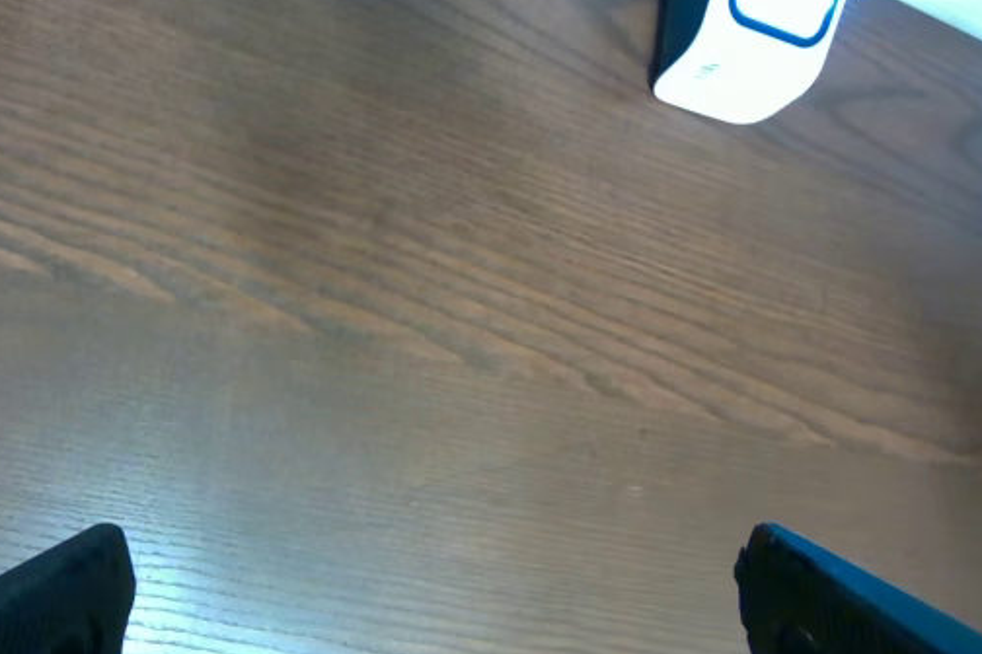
Measured left/right from the fingertips, the white scanner near (743, 34) sits 0.180 m right.
To be level with the white scanner near (743, 34), the gripper must still advance 0.332 m.
